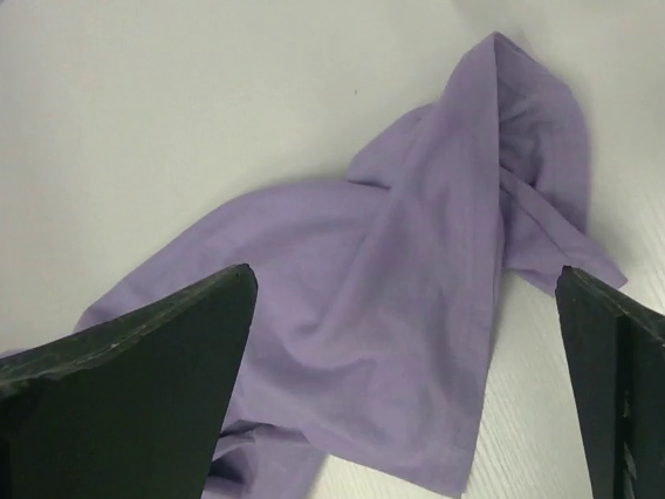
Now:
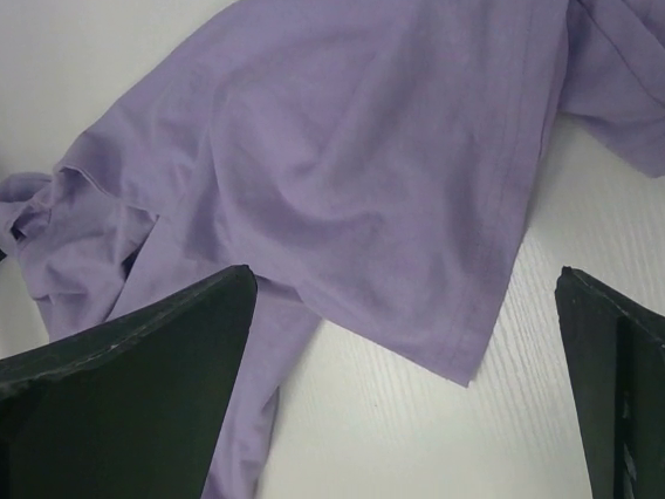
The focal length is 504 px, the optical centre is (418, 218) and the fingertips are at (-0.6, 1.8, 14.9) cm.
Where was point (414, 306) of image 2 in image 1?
[408, 433]
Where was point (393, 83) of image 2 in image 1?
[379, 260]
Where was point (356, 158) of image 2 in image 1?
[352, 316]
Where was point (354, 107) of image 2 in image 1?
[350, 277]
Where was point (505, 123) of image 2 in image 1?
[465, 280]
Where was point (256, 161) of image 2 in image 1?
[265, 324]
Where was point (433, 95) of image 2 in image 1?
[409, 265]
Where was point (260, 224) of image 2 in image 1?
[270, 378]
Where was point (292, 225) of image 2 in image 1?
[298, 376]
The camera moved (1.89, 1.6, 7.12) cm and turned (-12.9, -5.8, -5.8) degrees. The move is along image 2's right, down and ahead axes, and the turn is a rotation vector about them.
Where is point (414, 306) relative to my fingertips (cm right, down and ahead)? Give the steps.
Same point in image 1: (408, 433)
Lens distortion: small
Corrected for the turn = (408, 433) rotated by (12.9, 5.8, 5.8) degrees = (443, 310)
Shift in x = 443 - 414 = 29 px
Pixels from centre = 443 - 418 = 25 px
Depth = (focal length · move right - pixels from centre · move ahead) / shift = (504 · 1.89 - 25 · 7.12) / 29 = (952.56 - 178) / 29 = 774.56 / 29 = 26.7 cm
Right of the camera = (x - centre x) · depth / focal length = (414 - 418) · 26.7 / 504 = -0.2 cm
Down from the camera = (y - centre y) · depth / focal length = (306 - 218) · 26.7 / 504 = 4.7 cm
From the fingertips = (right, down, depth) - fingertips = (-0.2, 4.7, 26.7) - (-0.6, 1.8, 14.9) = (0.4, 2.9, 11.8) cm
Would the fingertips close on that exact spot? no
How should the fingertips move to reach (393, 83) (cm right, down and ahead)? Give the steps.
Same point in image 1: (379, 260)
Lens distortion: small
Corrected for the turn = (379, 260) rotated by (12.9, 5.8, 5.8) degrees = (432, 144)
Shift in y = 144 - 83 = 61 px
Pixels from centre = 144 - 218 = -74 px
Depth = (focal length · move down - pixels from centre · move ahead) / shift = (504 · 1.6 - (-74) · 7.12) / 61 = (806.4 - (-526.88)) / 61 = 1333.28 / 61 = 21.9 cm
Right of the camera = (x - centre x) · depth / focal length = (393 - 418) · 21.9 / 504 = -1.1 cm
Down from the camera = (y - centre y) · depth / focal length = (83 - 218) · 21.9 / 504 = -5.9 cm
From the fingertips = (right, down, depth) - fingertips = (-1.1, -5.9, 21.9) - (-0.6, 1.8, 14.9) = (-0.5, -7.7, 7.0) cm
Would the fingertips close on that exact spot? no
